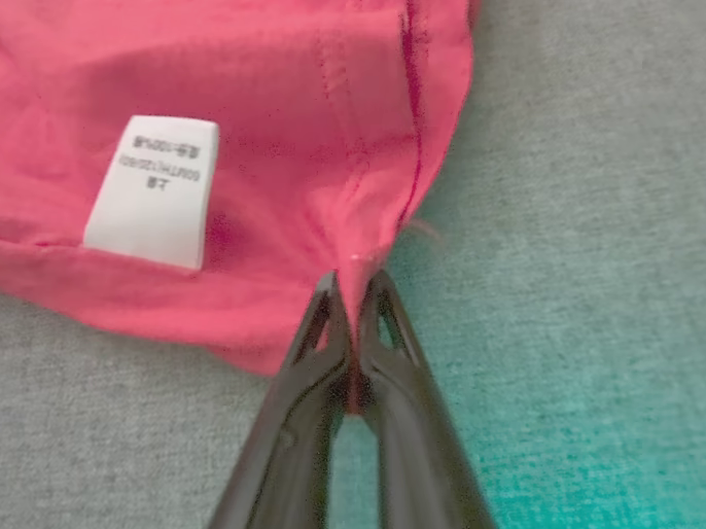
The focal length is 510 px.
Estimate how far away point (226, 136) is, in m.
0.123
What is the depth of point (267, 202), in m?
0.120
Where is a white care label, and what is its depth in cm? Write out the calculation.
Location: (152, 191)
Edge pixels: (141, 258), (169, 118)
Apparent size = sqrt((169 - 141)^2 + (258 - 118)^2) = 143 px
True size ≈ 3.2 cm
Distance = focal length * true size / apparent size = 510 * 3.2 / 143 = 11.4 cm
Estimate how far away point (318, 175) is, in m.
0.120
